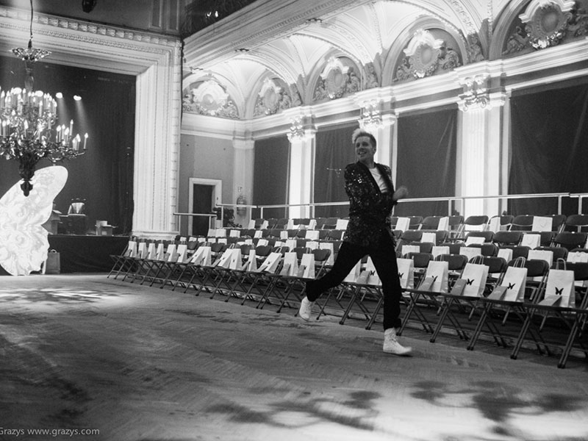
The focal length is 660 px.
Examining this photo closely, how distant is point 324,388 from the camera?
3693mm

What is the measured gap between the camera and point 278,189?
2027 centimetres

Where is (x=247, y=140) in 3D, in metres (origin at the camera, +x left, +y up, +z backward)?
(1.55, 2.65, -21.88)

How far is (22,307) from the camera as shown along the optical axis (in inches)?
293

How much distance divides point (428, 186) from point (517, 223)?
5.37 m

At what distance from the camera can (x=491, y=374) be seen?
4.23 metres

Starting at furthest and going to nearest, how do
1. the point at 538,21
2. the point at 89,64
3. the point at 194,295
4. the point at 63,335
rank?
the point at 89,64, the point at 538,21, the point at 194,295, the point at 63,335

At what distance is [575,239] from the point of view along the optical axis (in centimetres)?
776

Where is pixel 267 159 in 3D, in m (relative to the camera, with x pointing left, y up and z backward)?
(0.83, 1.96, -21.03)

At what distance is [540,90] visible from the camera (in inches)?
502

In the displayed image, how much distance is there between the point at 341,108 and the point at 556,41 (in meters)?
6.55

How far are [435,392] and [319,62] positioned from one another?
51.2 feet

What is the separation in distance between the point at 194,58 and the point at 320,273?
10.1m

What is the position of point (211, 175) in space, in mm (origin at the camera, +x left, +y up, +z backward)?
(2674, 1462, -21319)

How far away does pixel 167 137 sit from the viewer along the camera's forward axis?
51.2ft

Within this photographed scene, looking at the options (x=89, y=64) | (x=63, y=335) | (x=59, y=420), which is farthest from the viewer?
(x=89, y=64)

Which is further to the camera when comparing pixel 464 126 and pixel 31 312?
pixel 464 126

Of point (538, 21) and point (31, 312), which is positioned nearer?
point (31, 312)

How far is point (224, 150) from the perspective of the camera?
21693 mm

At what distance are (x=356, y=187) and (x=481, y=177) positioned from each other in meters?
9.55

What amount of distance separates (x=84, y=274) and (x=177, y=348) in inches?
384

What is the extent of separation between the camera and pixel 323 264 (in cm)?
805

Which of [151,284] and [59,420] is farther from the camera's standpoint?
[151,284]
